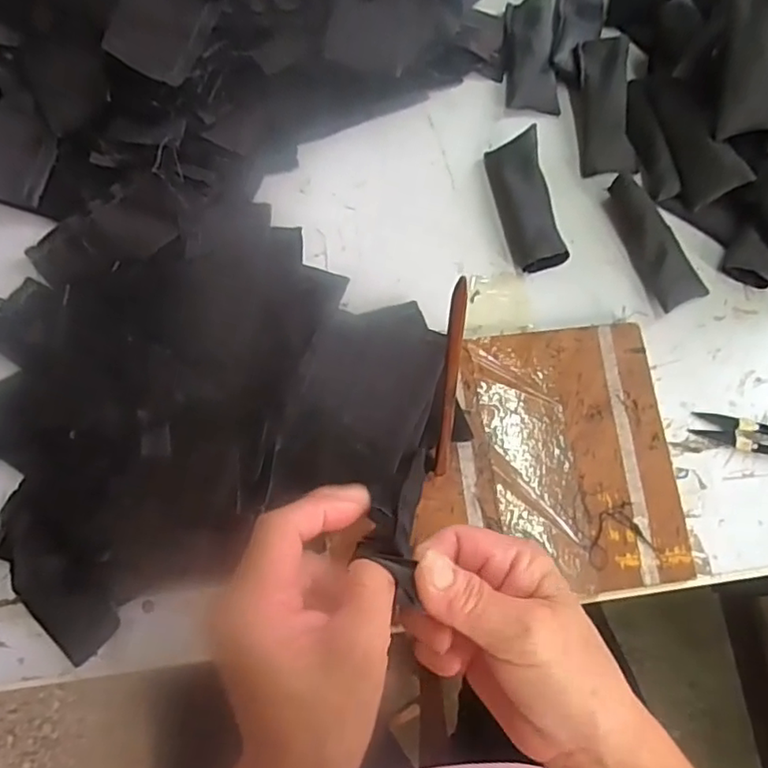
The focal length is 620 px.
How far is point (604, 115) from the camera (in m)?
0.468
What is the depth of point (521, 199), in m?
0.442
